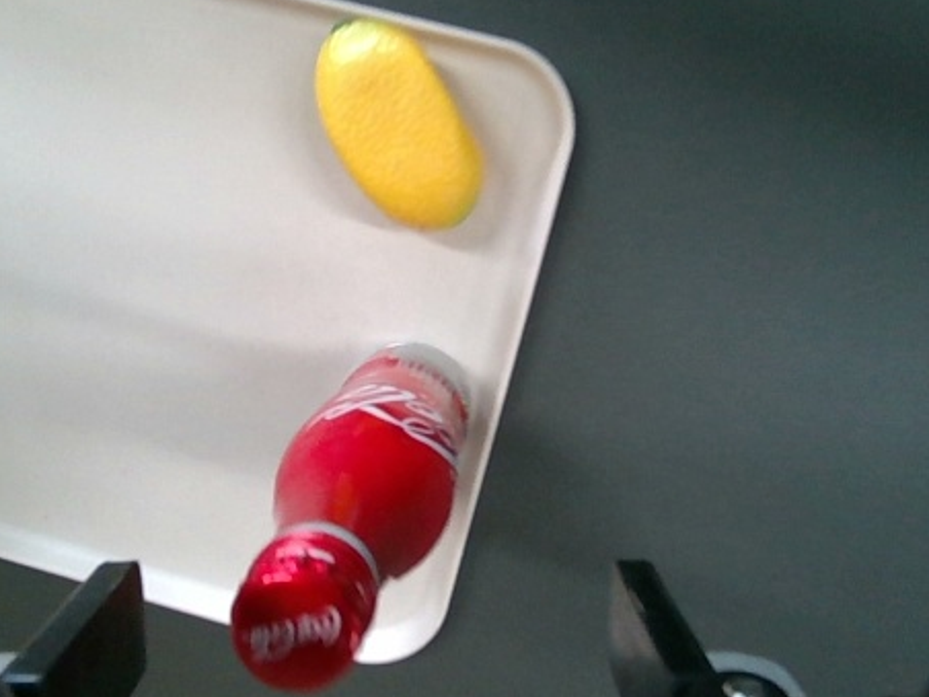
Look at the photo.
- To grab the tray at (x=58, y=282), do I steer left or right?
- To line up with the tray at (x=58, y=282), the gripper must shift left.
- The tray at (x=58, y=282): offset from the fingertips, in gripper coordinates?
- Using the gripper's own axes, the move from the fingertips to the tray at (x=58, y=282) is 15.1 centimetres to the left, 3.7 centimetres up and 20.0 centimetres forward.
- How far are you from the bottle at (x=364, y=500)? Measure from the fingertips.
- The bottle at (x=364, y=500) sits 5.1 centimetres from the gripper's fingertips.
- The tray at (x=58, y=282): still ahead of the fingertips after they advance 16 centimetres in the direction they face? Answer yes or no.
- yes
